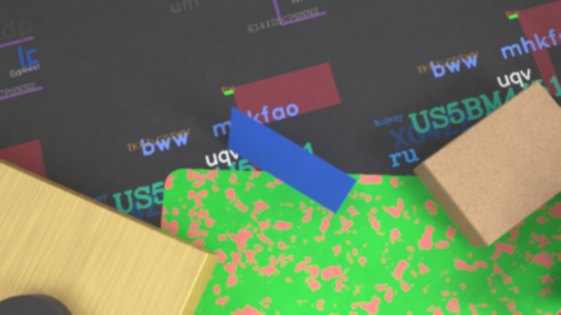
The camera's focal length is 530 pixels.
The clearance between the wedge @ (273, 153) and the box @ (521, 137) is 1.7 inches.
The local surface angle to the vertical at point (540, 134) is 90°.
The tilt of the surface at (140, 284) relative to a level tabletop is 0°.
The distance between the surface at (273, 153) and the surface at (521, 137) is 5.8 inches.
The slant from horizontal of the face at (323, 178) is 72°.
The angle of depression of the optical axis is 78°.
